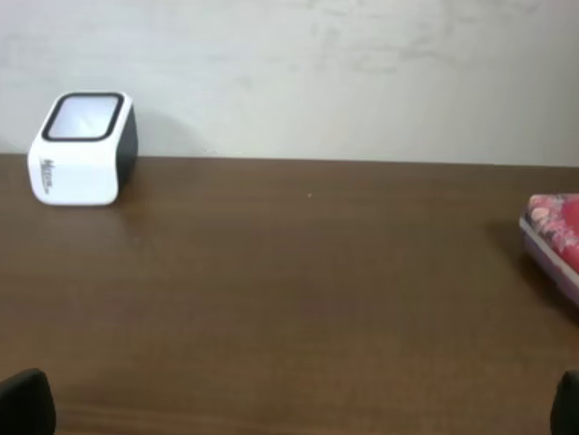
> I want the one farther from the camera, pixel (294, 412) or pixel (549, 269).
pixel (549, 269)
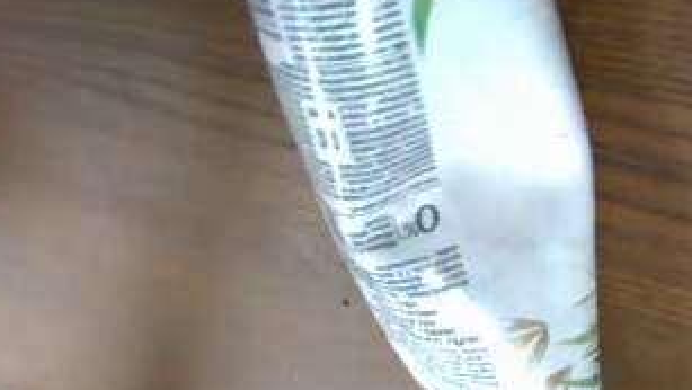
> I want the one farther from the camera, pixel (80, 355) or pixel (276, 228).
pixel (80, 355)
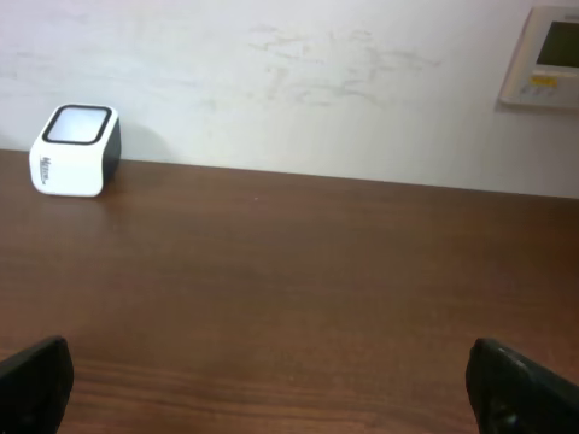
> I want the one farther from the camera, pixel (58, 176) or pixel (197, 382).
pixel (58, 176)
